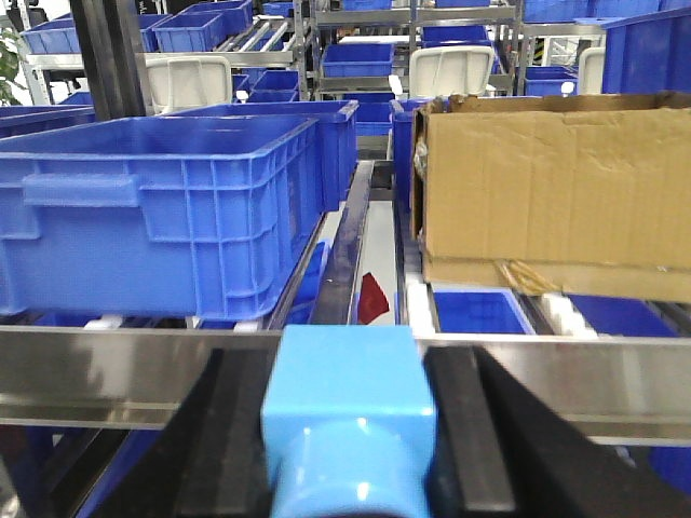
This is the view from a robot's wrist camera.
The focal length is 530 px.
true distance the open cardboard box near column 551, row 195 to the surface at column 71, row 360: 48.0 cm
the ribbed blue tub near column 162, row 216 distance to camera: 49.8 cm
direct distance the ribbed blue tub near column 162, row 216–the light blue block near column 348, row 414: 44.6 cm
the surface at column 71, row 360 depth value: 48.7 cm
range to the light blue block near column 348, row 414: 8.9 cm
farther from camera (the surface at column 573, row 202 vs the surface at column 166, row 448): the surface at column 573, row 202
